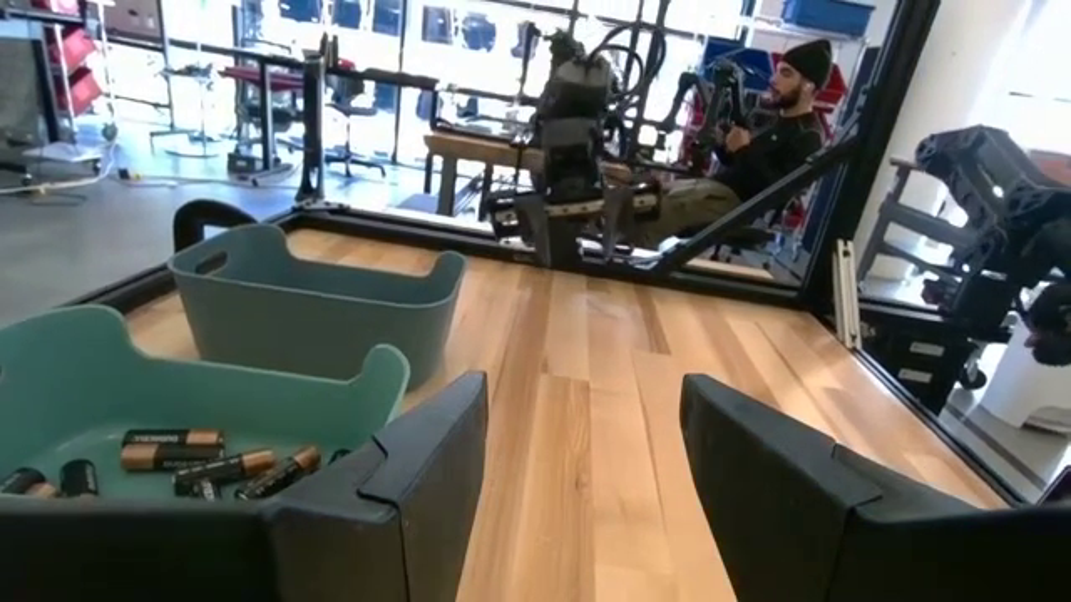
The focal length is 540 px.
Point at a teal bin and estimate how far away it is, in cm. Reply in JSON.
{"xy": [292, 315], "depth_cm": 37.4}
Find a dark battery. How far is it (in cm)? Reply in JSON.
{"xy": [143, 457], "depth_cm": 29.5}
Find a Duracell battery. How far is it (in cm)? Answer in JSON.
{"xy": [231, 469], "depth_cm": 29.7}
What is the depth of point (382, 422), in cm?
31.3
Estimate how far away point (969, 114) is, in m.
2.796
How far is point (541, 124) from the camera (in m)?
0.563
